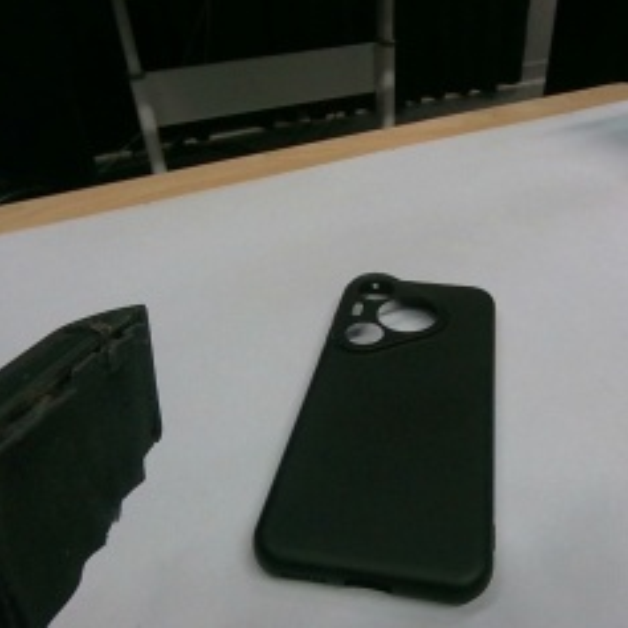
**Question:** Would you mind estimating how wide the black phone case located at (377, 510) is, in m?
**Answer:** 0.075

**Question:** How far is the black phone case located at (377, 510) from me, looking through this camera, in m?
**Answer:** 0.192

